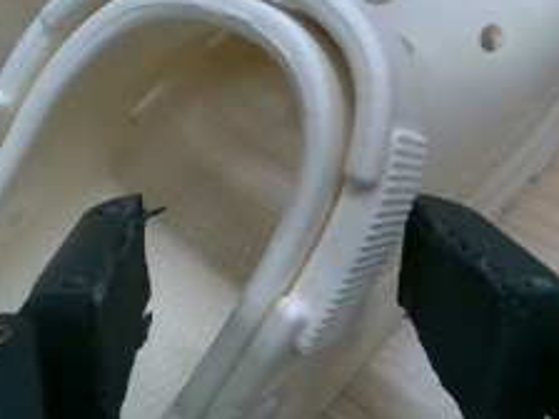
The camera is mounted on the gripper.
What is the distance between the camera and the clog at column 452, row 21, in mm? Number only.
109
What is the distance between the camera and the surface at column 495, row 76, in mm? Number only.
116
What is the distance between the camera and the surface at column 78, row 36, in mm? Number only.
127
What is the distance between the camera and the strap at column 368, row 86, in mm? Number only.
94
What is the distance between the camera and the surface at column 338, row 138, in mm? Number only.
96
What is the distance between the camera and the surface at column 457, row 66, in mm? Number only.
114
